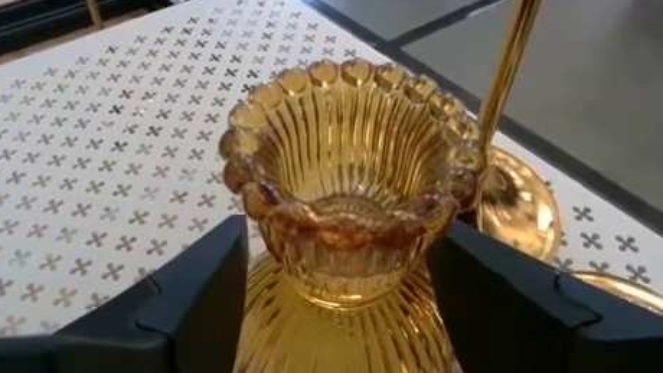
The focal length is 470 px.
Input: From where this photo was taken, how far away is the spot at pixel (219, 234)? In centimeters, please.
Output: Roughly 9.4 cm.
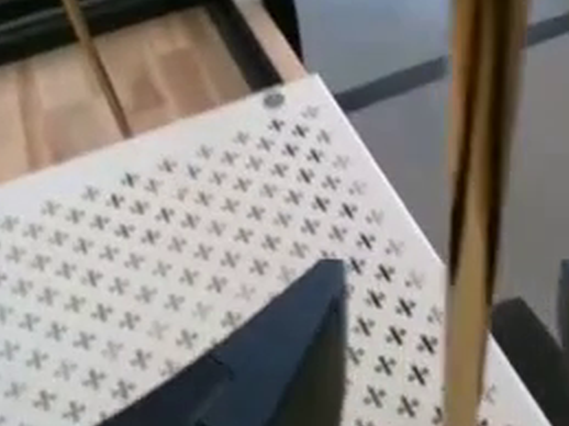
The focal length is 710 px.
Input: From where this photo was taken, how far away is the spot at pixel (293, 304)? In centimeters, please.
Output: Roughly 9.0 cm.
